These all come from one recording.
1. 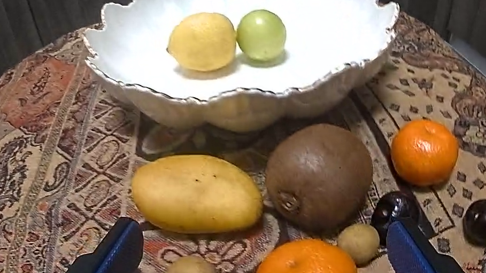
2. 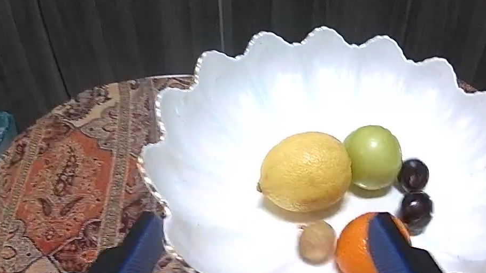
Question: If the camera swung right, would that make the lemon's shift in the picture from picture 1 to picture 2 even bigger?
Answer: no

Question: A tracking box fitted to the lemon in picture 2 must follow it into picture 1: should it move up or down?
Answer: up

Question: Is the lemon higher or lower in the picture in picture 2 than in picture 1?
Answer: lower

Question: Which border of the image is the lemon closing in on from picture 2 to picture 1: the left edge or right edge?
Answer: left edge

